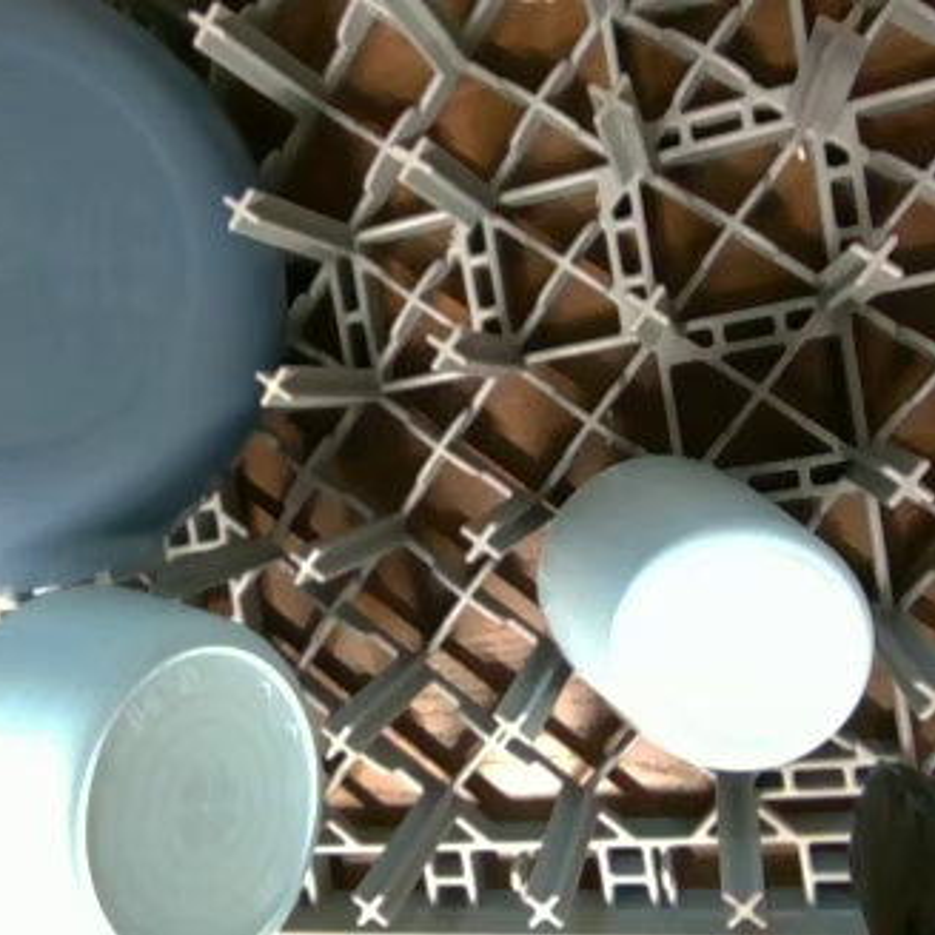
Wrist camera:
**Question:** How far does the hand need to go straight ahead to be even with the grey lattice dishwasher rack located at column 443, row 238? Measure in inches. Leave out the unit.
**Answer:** 10.6

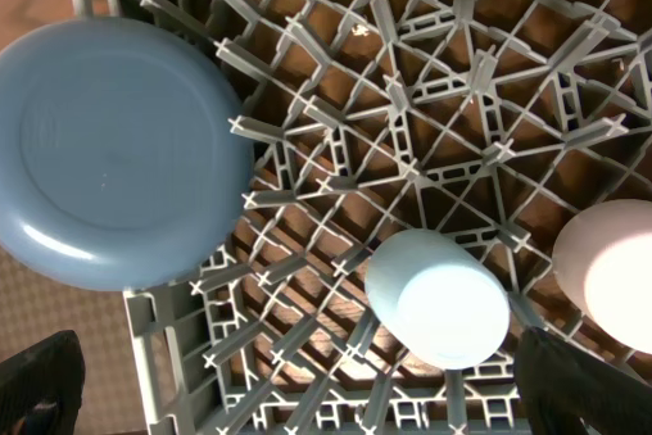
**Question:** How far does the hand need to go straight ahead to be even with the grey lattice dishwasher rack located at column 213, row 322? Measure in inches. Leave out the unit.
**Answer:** 9.1

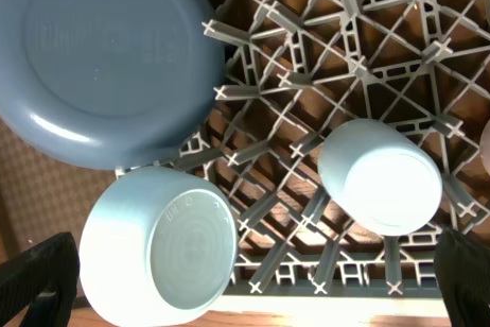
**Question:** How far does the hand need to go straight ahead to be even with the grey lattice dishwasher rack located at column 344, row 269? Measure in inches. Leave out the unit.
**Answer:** 7.0

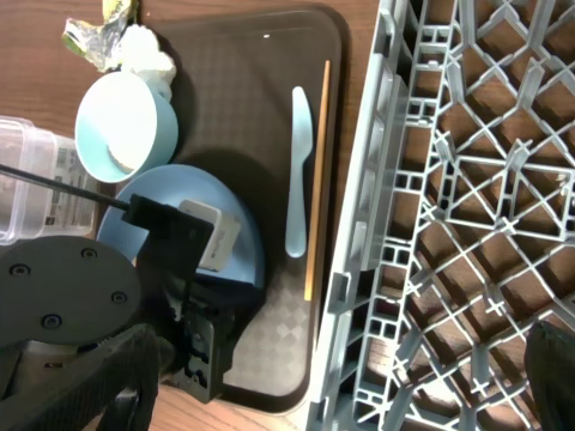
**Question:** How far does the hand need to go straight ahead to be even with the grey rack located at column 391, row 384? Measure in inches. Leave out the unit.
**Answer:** 7.1

